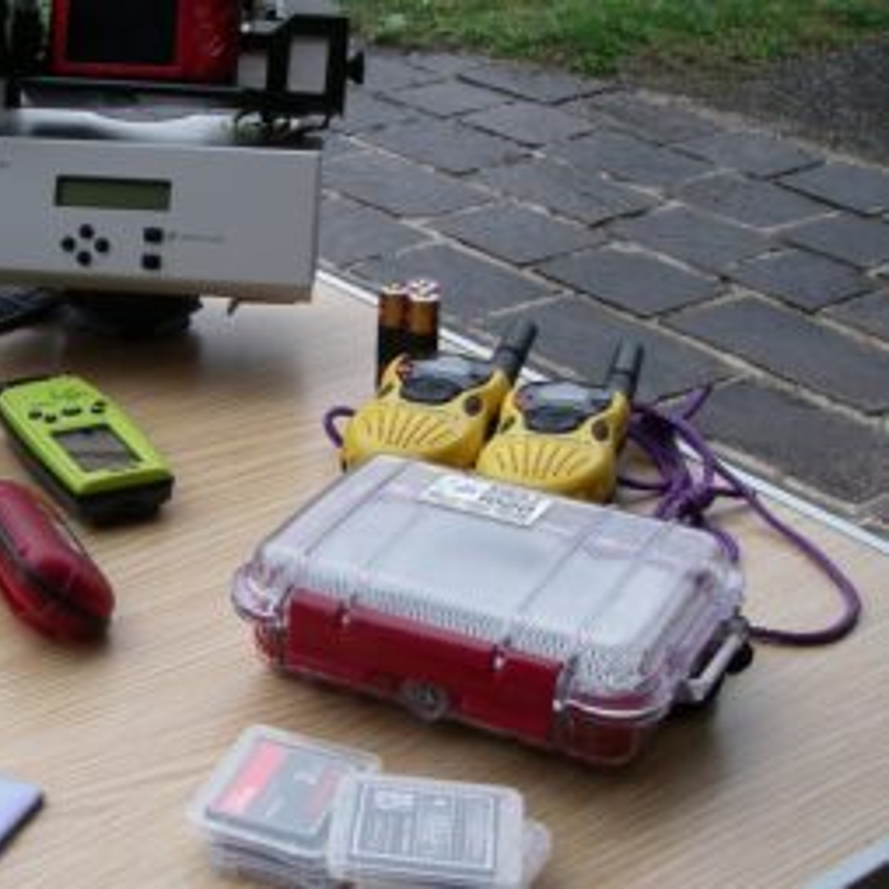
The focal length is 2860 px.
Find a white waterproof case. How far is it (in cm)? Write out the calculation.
Position in the image: (498, 607)
Endpoints: (243, 568), (747, 645)
Apparent span = √((747 − 243)² + (645 − 568)²) = 510 px
Actual span ≈ 15.9 cm
Distance = focal length × actual span ÷ apparent span = 2860 × 15.9 ÷ 510 = 89.2 cm
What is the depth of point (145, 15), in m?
1.119
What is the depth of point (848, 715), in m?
0.911
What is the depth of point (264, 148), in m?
1.105
